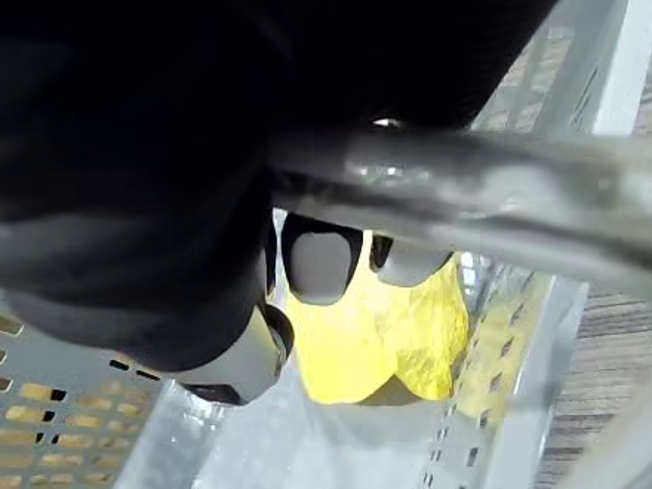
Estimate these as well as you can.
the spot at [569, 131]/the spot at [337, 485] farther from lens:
spot at [337, 485]
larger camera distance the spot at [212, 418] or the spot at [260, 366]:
spot at [212, 418]
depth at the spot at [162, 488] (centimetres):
30
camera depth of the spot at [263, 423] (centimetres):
32
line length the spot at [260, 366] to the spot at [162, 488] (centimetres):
28
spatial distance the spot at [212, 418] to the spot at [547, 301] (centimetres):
26
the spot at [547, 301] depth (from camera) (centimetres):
15
